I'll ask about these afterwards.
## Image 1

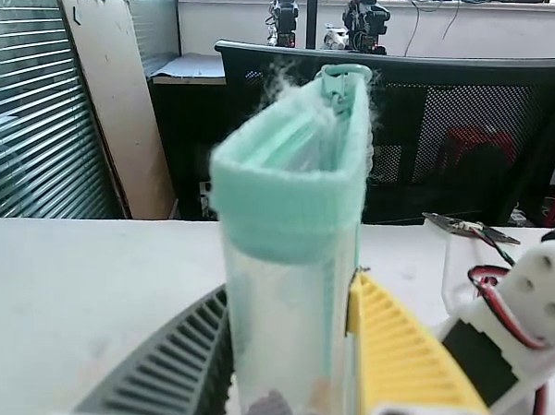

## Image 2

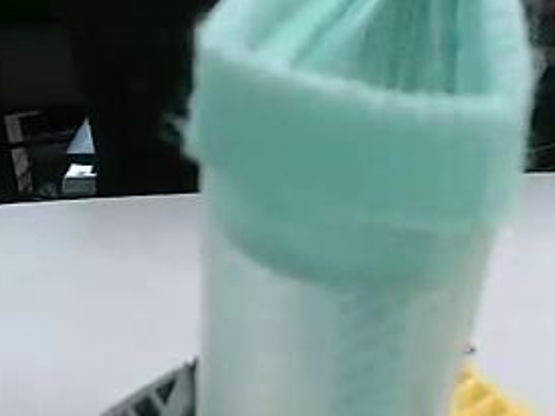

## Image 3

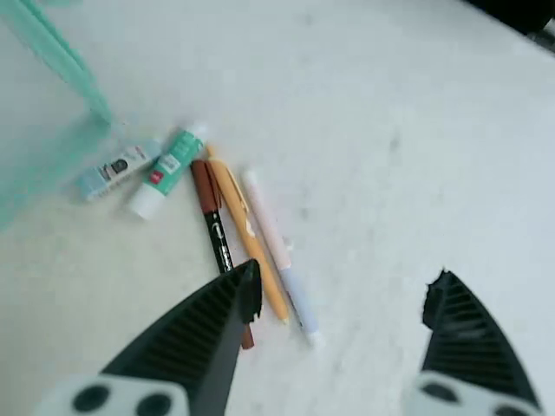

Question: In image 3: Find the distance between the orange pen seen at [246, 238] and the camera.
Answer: 11.3 inches, roughly.

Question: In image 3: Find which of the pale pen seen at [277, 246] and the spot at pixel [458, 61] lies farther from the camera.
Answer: It's the spot at pixel [458, 61].

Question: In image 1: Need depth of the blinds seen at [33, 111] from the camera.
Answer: Roughly 29.9 inches.

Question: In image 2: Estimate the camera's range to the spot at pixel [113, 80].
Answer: Somewhere near 23.9 inches.

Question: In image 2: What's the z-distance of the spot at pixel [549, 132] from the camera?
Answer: Looks like 25.8 inches.

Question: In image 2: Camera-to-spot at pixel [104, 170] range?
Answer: It's 26.6 inches away.

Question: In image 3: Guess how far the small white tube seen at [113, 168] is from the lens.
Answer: The camera is 10.6 inches from the small white tube seen at [113, 168].

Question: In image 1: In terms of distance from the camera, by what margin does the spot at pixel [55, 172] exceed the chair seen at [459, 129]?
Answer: I'd say 10.7 inches.

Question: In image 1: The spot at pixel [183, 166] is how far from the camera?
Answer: That's 58.1 inches.

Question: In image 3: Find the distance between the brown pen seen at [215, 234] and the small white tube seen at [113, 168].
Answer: Looks like 3.3 inches.

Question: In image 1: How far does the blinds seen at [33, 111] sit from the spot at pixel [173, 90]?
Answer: ~27.5 inches

